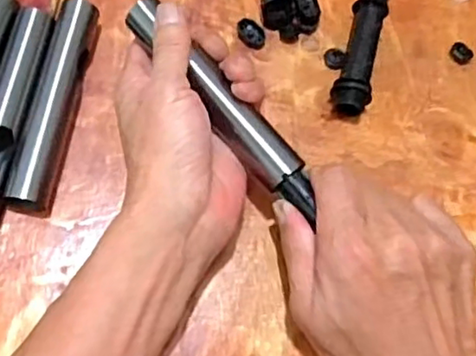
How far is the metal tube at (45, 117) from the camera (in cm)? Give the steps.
Edges: (83, 0), (21, 208)
Real size ≈ 14.0 cm
Apparent size = √((83 - 21)² + (208 - 0)²) = 217 px
Focal length ≈ 620 px
Distance = focal length · real size / apparent size = 620 · 14.0 / 217 = 40.0 cm
